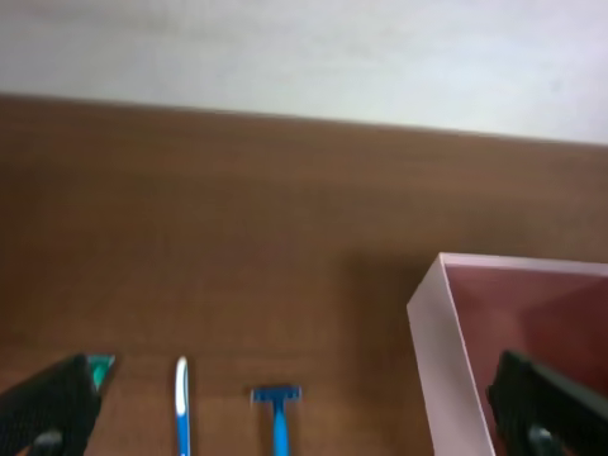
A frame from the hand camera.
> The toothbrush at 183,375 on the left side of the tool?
yes
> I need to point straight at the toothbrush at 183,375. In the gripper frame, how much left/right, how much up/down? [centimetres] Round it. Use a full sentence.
To center the toothbrush at 183,375 on the tool axis, the gripper moves 10cm left and 19cm down.
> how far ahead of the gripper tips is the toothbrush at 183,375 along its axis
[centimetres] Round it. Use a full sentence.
Ignoring sideways offset, the toothbrush at 183,375 is ahead of the fingertips along the gripper's pointing direction by 19cm.
